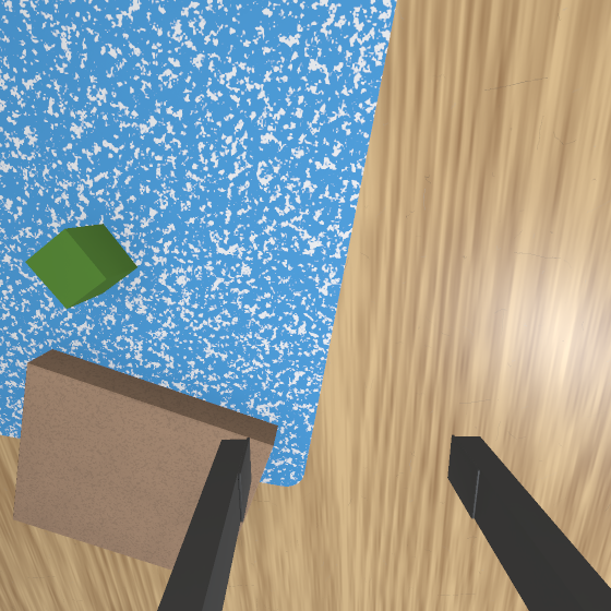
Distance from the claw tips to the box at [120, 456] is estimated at 19.9 cm.
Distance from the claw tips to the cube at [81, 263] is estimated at 17.3 cm.
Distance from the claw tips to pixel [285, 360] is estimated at 12.3 cm.
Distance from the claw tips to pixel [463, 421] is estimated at 16.2 cm.
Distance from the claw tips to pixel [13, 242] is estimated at 24.8 cm.
